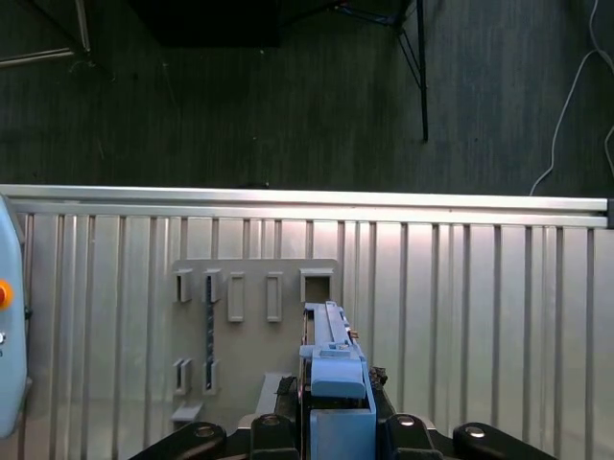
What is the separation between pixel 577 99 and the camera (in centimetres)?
134.2

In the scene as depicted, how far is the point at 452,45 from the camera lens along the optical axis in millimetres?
1343

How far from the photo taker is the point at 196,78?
1.320 metres

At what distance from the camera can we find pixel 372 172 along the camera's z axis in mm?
1315

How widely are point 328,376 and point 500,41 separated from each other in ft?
5.198

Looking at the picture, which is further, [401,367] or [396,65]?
[396,65]

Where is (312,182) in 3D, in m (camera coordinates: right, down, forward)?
(0.018, -0.179, 1.309)

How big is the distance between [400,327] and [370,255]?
0.098 meters

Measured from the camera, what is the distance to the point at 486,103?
1.337m

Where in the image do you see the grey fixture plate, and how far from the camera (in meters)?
(255, 316), 0.467 meters

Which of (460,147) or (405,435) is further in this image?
(460,147)

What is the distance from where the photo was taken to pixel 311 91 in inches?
52.01

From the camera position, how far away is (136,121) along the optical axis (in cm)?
131.6

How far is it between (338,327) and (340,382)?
7.1 cm

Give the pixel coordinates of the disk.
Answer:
[330,369]

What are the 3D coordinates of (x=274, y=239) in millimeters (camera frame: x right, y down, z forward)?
(-41, 6, 480)

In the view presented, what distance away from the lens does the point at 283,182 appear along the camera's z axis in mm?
1309

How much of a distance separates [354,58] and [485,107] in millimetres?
497

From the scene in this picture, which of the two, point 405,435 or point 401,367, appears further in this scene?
point 401,367
